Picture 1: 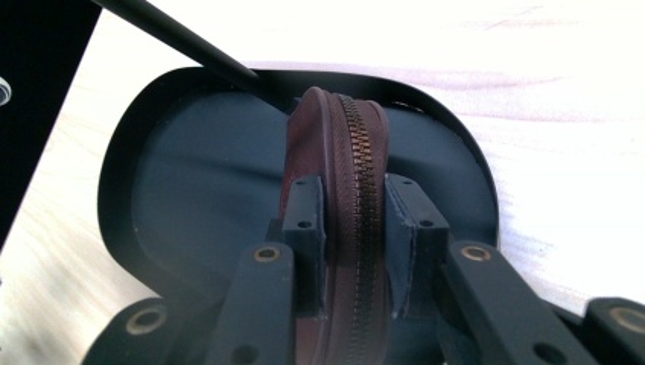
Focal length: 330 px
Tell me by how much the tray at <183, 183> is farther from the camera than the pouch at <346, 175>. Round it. 15 centimeters
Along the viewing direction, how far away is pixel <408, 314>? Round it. 8 centimeters
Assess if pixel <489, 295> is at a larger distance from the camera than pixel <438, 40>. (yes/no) no
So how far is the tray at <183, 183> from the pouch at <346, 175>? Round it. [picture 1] 19 centimeters
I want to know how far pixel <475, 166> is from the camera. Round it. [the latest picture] 16 centimeters
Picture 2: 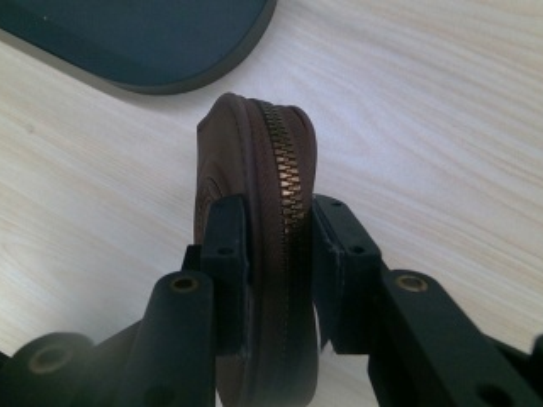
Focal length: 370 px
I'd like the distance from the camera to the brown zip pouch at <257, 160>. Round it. 11 centimeters
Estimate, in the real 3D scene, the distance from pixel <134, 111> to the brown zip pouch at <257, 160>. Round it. 15 centimeters
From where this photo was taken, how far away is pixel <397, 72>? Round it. 23 centimeters
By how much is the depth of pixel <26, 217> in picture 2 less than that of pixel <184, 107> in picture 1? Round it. 5 centimeters
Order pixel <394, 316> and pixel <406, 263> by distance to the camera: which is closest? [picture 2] pixel <394, 316>
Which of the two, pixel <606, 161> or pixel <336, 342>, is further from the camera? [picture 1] pixel <606, 161>
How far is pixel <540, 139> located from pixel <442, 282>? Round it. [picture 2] 10 centimeters
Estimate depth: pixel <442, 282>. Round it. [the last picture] 24 centimeters
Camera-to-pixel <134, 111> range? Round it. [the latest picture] 23 centimeters
